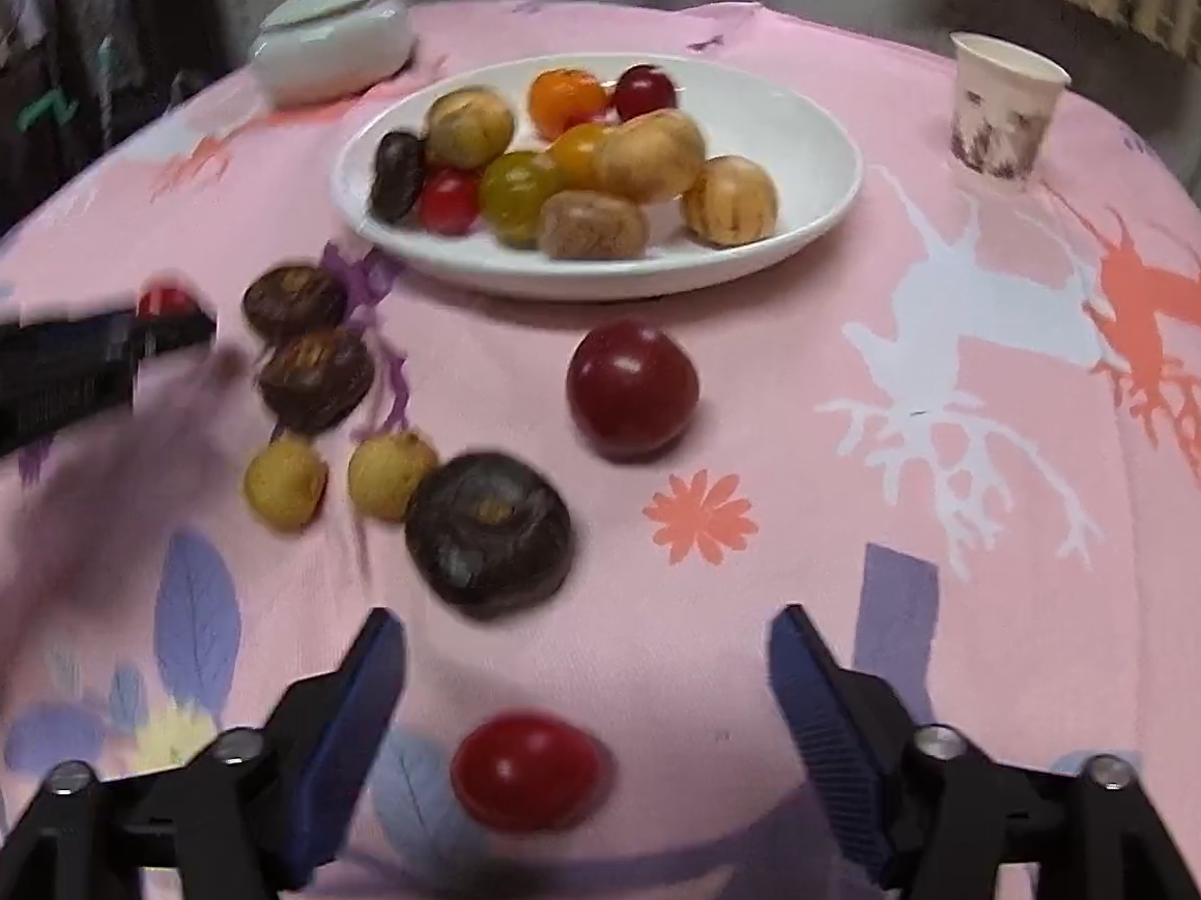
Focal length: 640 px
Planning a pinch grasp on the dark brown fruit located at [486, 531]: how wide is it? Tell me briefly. Close to 42 mm.
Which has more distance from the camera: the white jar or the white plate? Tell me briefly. Probably the white jar.
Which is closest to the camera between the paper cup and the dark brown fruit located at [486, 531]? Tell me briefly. Going with the dark brown fruit.
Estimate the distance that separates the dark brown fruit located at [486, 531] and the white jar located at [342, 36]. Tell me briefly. Just about 435 mm.
